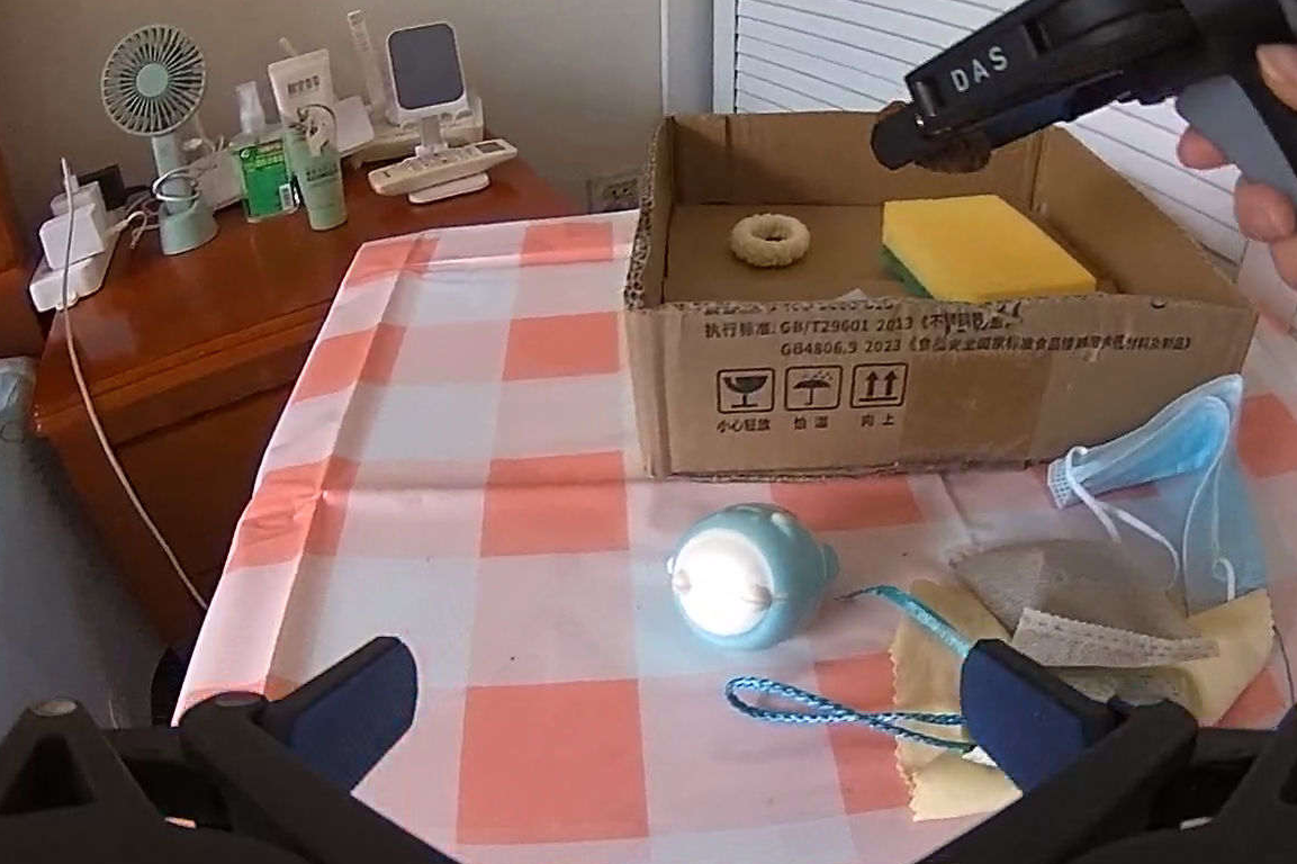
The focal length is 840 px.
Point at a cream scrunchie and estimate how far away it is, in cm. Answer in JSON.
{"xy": [771, 241], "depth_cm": 45.1}
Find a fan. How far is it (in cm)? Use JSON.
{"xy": [153, 107], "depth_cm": 58.8}
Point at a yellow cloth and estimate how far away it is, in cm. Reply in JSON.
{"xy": [1216, 649], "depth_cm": 21.4}
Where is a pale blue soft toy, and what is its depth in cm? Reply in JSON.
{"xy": [750, 576], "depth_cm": 24.0}
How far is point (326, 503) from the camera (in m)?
0.312
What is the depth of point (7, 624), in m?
0.387
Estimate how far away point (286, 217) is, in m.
0.690
